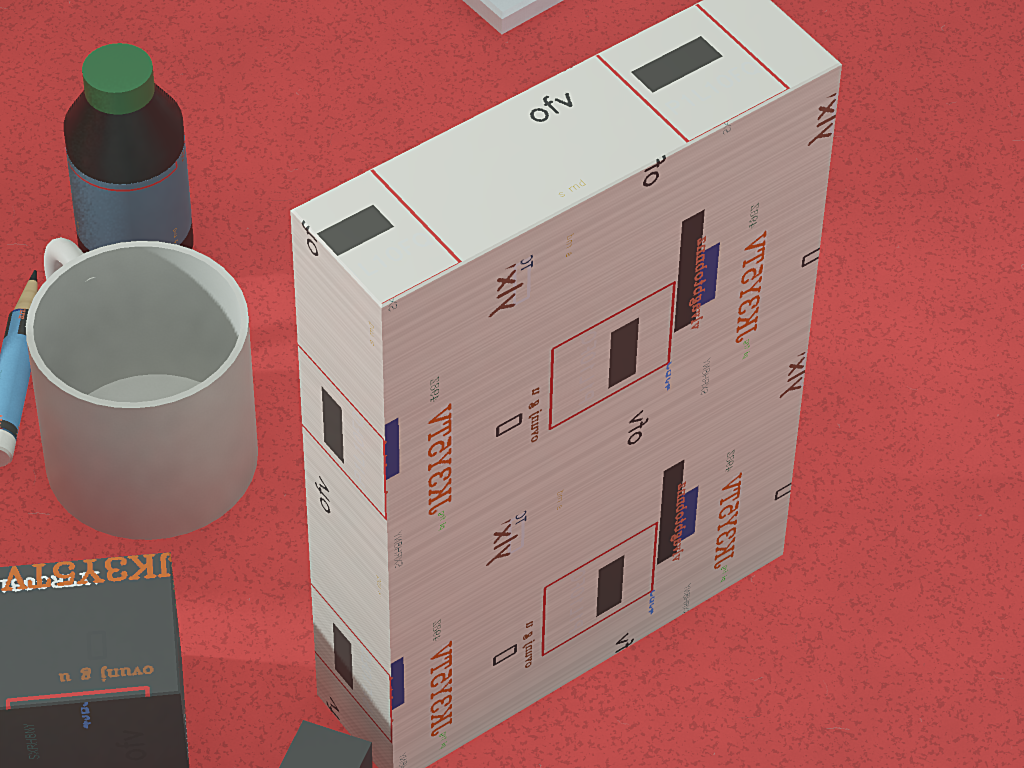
**With the box at (x=558, y=372) as zero, what's the depth of the marker at (x=14, y=371)?**
24 centimetres

**With the point at (x=409, y=616) as zero, what's the depth of the mug at (x=142, y=352)?**
20 centimetres

**With the point at (x=650, y=462) as zero, what's the depth of the point at (x=289, y=275)?**
22 centimetres

**Okay, the point at (x=319, y=225) versus the point at (x=786, y=401): which one's closer to the camera?**
the point at (x=319, y=225)

**depth from camera for the bottle at (x=126, y=154)**
145 centimetres

**Estimate the true distance between the marker at (x=14, y=371) and the box at (x=558, y=372).**
34 centimetres

